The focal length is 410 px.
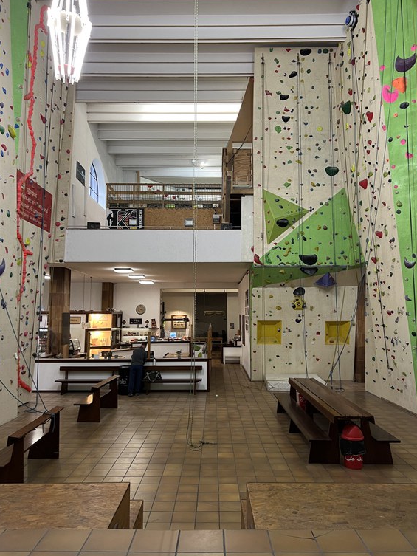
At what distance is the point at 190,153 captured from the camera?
1553cm

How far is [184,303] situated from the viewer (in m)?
19.1

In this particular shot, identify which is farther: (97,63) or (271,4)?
(97,63)

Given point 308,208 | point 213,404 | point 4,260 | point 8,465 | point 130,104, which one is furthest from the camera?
point 130,104

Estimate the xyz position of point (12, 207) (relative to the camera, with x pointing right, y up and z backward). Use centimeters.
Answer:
(-308, 110, -648)

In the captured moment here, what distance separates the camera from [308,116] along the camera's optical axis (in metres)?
9.17

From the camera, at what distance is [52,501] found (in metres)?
1.98

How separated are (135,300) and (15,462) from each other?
1145cm

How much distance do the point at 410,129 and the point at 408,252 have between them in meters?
1.79

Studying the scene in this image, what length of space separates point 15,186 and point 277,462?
5.56 metres

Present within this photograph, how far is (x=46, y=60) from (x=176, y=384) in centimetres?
680

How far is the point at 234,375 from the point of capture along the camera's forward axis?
11.0 m

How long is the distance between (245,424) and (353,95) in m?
6.45

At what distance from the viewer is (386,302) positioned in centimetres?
699

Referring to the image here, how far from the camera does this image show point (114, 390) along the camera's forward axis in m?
7.27

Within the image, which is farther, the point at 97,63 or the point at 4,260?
the point at 97,63

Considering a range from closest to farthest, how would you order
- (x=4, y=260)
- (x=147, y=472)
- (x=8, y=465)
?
1. (x=8, y=465)
2. (x=147, y=472)
3. (x=4, y=260)

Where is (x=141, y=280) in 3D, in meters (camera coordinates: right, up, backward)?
(-2.16, -0.07, -13.24)

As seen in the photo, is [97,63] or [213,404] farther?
[97,63]

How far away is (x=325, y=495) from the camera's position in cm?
208

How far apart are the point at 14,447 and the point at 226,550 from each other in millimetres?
2937

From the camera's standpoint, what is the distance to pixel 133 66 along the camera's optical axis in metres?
9.60

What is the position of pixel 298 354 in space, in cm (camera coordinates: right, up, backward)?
(209, -176, -952)
